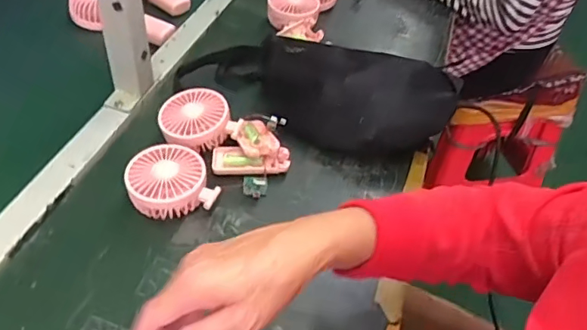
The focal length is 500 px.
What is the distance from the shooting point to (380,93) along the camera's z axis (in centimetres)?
61.8

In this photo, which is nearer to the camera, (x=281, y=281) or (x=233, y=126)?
(x=281, y=281)

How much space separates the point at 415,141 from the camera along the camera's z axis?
0.623 metres

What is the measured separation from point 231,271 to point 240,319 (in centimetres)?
3.2

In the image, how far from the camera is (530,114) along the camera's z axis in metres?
1.153

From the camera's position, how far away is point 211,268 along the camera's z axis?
320 millimetres

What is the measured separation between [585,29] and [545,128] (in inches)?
9.41

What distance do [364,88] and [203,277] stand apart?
1.246 ft

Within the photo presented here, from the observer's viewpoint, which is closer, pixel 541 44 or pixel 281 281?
pixel 281 281

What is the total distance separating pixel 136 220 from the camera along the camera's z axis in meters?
0.559

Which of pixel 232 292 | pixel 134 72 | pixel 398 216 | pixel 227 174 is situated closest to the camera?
pixel 232 292

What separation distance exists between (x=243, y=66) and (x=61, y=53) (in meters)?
0.307

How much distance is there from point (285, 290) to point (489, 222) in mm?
175

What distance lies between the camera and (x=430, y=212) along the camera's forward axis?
394mm

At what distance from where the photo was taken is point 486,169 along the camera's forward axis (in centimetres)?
126.0

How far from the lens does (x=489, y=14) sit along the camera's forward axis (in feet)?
2.845

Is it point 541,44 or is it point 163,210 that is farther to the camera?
point 541,44

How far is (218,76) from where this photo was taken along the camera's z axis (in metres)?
0.743

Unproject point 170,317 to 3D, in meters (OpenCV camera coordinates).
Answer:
(-0.080, 0.099, 0.322)

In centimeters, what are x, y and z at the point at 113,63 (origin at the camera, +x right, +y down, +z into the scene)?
(-23.8, -13.4, 65.7)

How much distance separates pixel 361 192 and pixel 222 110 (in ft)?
0.672

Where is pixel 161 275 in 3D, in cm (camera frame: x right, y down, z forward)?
(-13.6, 11.4, 51.4)

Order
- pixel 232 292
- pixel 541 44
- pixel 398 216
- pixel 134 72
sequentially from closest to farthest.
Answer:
pixel 232 292, pixel 398 216, pixel 134 72, pixel 541 44
